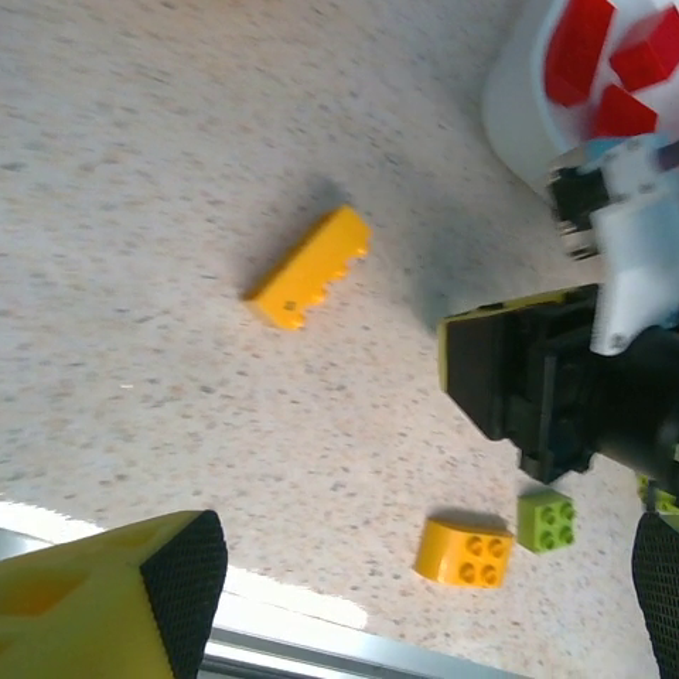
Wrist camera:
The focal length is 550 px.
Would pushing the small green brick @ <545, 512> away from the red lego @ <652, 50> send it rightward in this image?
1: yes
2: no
2: no
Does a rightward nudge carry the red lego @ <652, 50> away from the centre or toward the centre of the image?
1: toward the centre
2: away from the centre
2: away from the centre
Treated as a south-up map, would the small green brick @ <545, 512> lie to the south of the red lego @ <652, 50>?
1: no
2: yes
1: no
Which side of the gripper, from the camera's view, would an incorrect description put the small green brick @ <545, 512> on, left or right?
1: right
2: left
2: left
